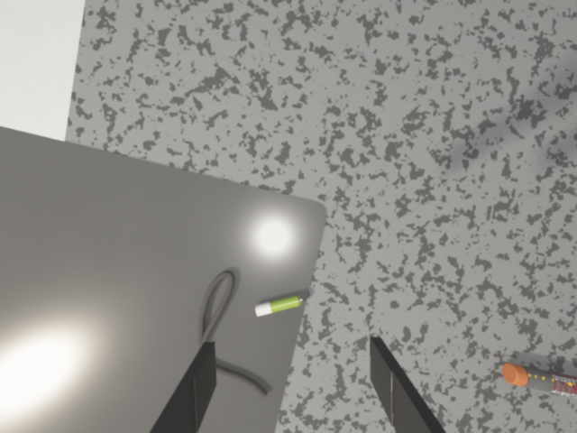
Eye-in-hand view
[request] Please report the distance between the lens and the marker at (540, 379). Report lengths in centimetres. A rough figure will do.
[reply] 27
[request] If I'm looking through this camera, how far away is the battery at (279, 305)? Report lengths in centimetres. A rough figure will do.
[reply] 27
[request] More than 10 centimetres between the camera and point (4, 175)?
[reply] yes
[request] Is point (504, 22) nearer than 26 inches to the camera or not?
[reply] yes
